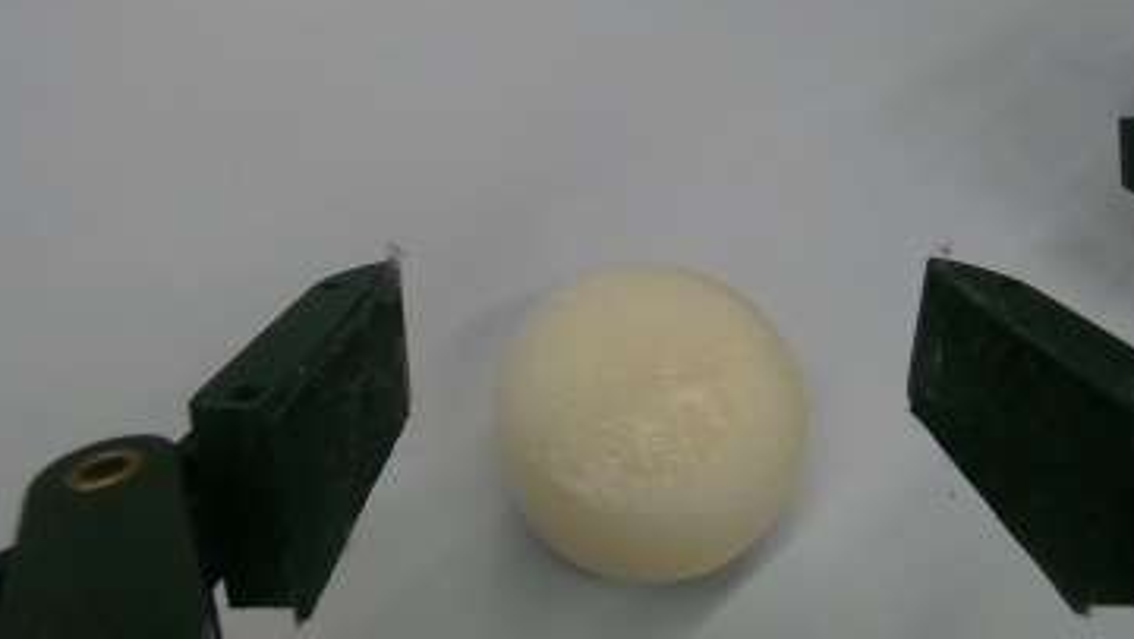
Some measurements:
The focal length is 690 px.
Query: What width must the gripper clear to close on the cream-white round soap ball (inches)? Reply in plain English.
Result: That'd be about 2.4 in.
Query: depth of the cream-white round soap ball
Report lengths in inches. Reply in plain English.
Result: That's 5.3 in.
